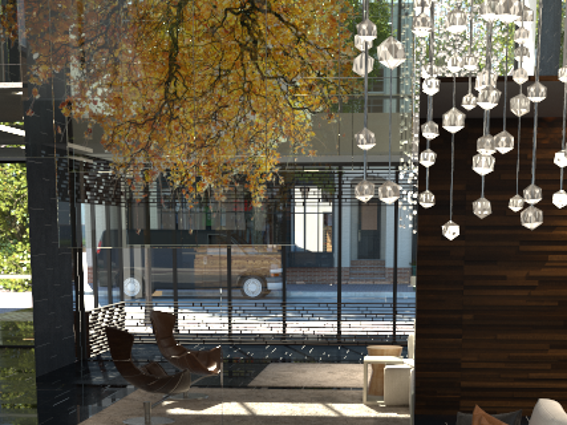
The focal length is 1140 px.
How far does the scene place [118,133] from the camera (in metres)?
7.52

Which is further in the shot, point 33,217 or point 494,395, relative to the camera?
point 494,395

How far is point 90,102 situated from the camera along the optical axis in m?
7.54

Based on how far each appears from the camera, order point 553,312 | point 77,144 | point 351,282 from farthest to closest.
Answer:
point 553,312
point 351,282
point 77,144

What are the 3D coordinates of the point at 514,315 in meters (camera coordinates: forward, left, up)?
(11.00, -2.21, -0.98)

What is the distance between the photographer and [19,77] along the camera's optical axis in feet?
24.9

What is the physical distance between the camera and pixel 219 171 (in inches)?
293

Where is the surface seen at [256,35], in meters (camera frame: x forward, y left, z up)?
(7.43, 0.16, 1.05)

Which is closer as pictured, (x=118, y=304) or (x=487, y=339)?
(x=118, y=304)

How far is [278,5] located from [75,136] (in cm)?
150

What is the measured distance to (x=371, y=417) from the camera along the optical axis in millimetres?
8235

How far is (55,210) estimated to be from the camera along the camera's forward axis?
8497 mm

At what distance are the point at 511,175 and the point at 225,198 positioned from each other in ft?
14.4

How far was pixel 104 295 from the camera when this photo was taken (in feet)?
27.7

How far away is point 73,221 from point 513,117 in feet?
16.5

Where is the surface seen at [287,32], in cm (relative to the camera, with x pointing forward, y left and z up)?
(741, -3, 106)

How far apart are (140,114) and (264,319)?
176cm

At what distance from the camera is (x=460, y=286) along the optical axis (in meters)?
11.1

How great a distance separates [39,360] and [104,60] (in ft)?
7.65

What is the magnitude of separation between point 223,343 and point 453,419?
336 cm

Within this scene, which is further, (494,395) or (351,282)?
(494,395)

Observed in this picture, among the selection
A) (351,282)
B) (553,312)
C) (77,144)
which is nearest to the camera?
(77,144)

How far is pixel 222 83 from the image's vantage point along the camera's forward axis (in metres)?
7.45
